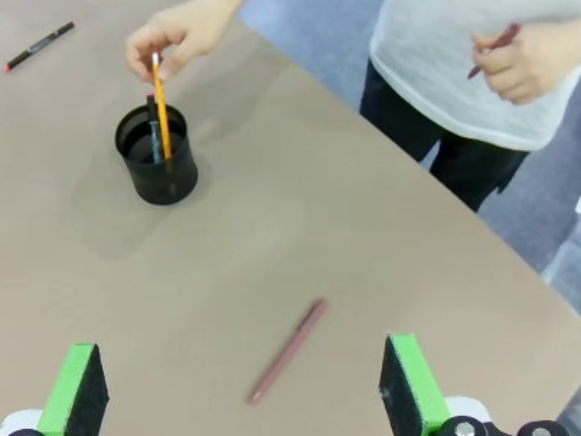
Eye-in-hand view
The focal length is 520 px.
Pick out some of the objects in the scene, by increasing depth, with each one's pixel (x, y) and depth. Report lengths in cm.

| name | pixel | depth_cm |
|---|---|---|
| pink pencil | [317, 306] | 56.5 |
| black pen cup | [162, 181] | 58.7 |

